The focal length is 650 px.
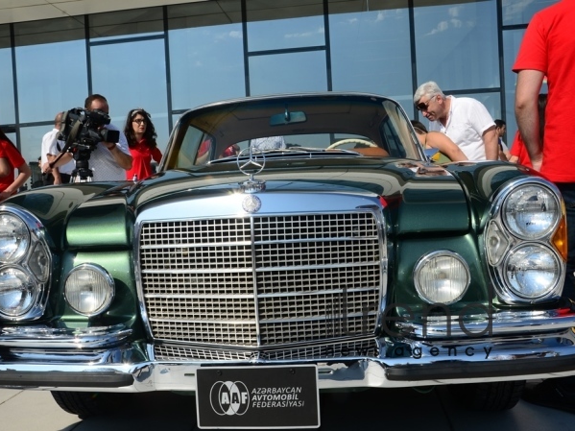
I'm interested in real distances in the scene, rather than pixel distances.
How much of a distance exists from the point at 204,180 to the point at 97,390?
0.87 meters

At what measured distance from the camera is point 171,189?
2.48 m

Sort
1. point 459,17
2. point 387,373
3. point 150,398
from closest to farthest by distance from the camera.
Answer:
1. point 387,373
2. point 150,398
3. point 459,17

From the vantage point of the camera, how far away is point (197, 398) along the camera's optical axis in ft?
7.02

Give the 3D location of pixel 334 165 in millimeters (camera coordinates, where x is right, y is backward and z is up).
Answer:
(199, -2746, 211)

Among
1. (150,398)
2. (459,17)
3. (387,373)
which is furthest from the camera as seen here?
(459,17)

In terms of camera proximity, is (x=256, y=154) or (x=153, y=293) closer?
(x=153, y=293)

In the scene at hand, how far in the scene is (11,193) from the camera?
5600mm

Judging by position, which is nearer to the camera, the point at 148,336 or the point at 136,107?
the point at 148,336

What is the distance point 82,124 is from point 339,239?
2742mm

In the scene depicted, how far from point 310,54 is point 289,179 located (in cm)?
957

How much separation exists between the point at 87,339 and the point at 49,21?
38.2 feet

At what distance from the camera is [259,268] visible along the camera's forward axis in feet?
7.38

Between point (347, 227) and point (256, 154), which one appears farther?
point (256, 154)

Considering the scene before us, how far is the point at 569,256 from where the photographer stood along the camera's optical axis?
2903mm

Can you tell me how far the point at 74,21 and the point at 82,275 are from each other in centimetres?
1122

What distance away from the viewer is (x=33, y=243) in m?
2.43

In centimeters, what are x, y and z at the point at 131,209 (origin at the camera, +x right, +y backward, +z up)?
(-59, -242, 2)

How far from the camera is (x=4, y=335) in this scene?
234 centimetres

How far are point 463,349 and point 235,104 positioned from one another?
211 cm

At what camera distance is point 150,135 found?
240 inches

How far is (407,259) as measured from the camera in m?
2.29

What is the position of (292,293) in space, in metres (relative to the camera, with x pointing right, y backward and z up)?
(0.02, -2.27, -0.27)
